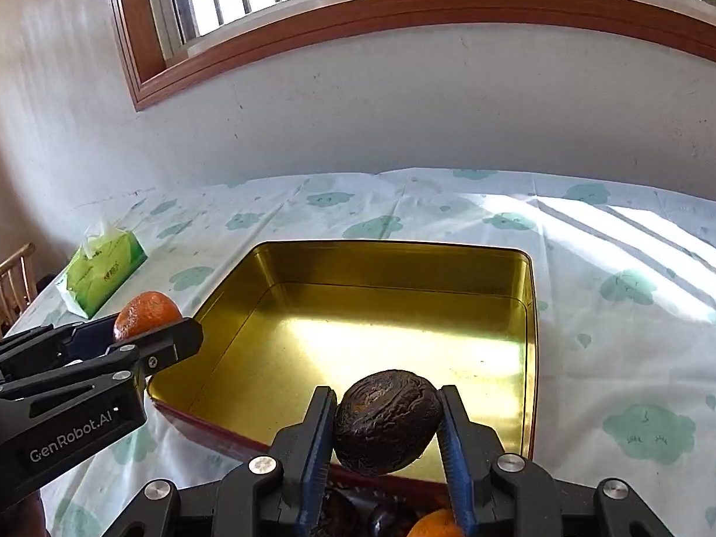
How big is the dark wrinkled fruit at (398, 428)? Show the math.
Physical size: about 3.1 cm
Edge pixels: (338, 404), (431, 441)
Size in the image = sqrt((431 - 338)^2 + (441 - 404)^2) = 100 px
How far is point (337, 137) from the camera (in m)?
0.623
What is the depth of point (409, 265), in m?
0.294
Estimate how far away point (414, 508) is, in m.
0.158
